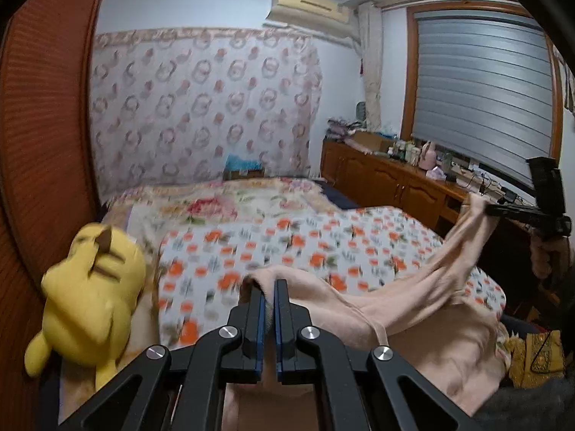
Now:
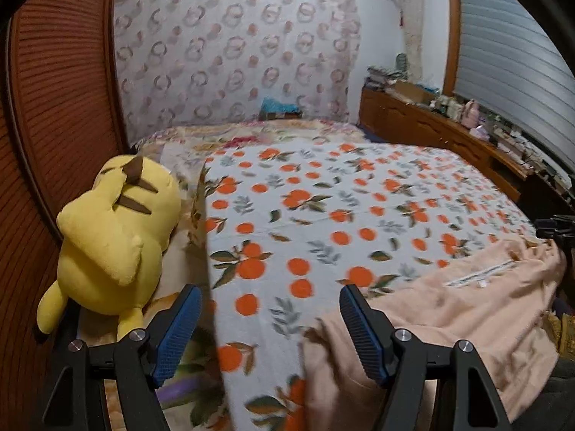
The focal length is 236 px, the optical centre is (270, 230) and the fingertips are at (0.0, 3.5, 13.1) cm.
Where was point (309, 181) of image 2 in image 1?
[242, 262]
